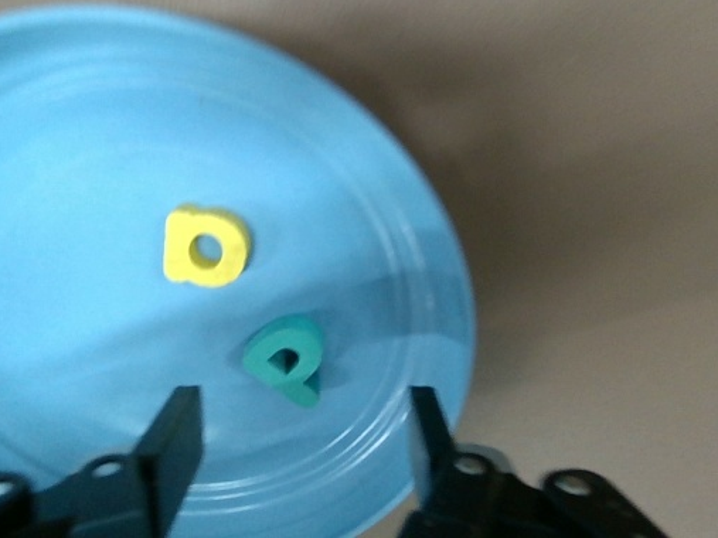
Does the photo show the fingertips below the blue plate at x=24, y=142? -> Yes.
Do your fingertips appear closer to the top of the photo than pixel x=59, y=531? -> Yes.
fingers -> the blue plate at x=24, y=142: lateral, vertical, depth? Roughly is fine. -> Left: 8cm / up: 8cm / back: 0cm.
